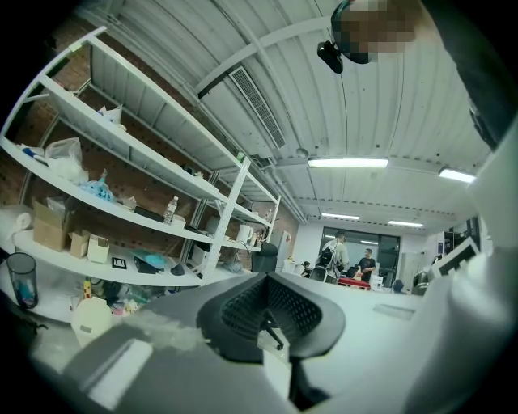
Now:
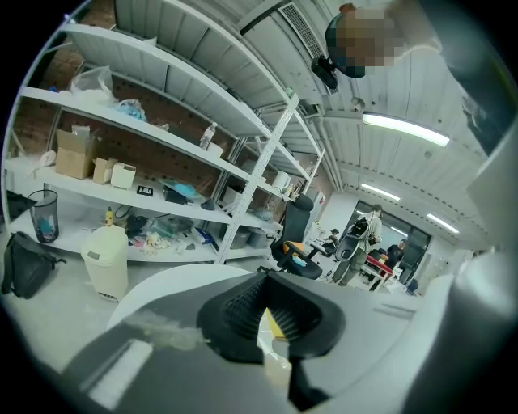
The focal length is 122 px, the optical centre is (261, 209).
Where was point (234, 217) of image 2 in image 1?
[204, 277]
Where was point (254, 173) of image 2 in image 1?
[217, 235]
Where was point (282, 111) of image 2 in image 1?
[236, 173]
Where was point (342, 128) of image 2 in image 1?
[294, 172]
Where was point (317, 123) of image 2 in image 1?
[271, 172]
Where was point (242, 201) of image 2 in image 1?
[209, 263]
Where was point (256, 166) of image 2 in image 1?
[218, 228]
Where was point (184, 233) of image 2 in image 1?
[158, 296]
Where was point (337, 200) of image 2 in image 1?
[304, 231]
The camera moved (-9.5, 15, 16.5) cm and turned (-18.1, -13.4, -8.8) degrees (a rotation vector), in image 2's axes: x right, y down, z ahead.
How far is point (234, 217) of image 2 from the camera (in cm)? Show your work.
Match in image 1: (204, 277)
Lens distortion: too large to triangulate
Estimated depth ~ 106.5 cm
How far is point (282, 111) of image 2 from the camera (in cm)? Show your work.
Match in image 1: (236, 173)
Lens distortion: too large to triangulate
Estimated depth ~ 111.4 cm
